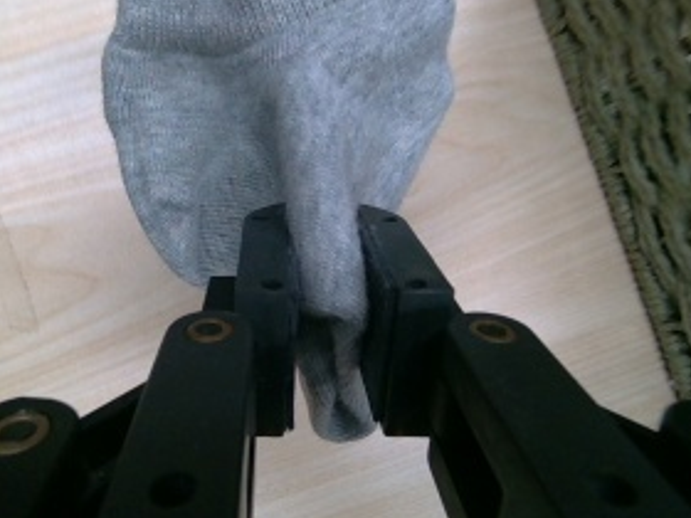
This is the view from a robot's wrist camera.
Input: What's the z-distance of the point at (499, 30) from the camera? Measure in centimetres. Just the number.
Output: 19.6
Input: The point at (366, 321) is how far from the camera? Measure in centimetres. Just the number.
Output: 9.4
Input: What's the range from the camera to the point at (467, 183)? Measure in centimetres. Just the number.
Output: 19.3
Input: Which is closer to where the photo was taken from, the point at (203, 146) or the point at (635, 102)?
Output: point at (203, 146)
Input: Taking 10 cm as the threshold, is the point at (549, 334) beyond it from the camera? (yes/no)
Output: Yes.
